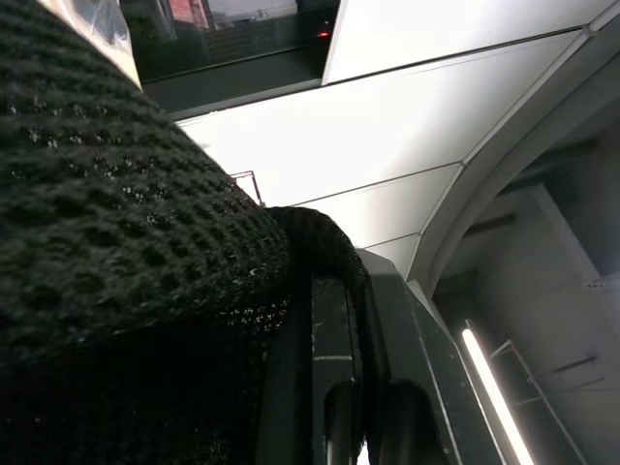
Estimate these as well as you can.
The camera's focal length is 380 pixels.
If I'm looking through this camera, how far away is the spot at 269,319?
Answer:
8.5 cm
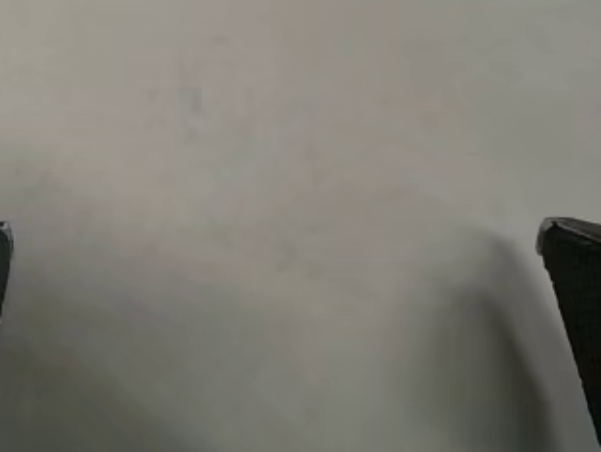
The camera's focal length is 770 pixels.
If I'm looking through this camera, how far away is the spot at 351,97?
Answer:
12.7 cm
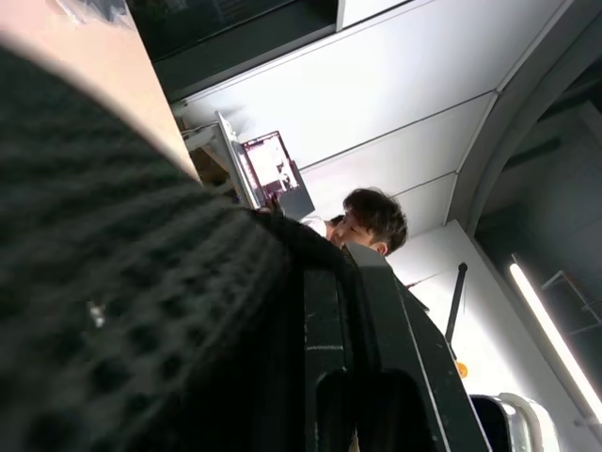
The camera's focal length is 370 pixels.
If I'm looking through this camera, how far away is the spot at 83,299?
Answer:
5.9 cm
